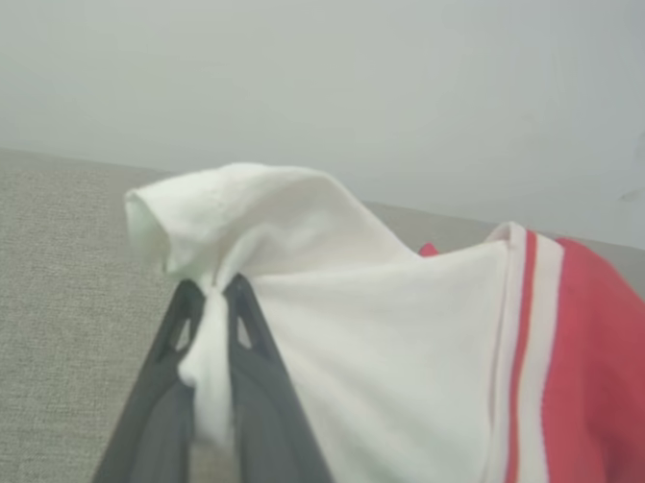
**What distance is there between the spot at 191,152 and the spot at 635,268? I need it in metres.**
Approx. 0.508 metres

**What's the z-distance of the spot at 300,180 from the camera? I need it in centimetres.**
Approx. 9.3 centimetres

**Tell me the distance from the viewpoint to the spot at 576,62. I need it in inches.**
Approx. 26.7 inches

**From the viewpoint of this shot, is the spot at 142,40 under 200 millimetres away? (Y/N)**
N

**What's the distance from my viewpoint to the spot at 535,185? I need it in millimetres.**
Approx. 769 millimetres

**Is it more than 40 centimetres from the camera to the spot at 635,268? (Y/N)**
Y

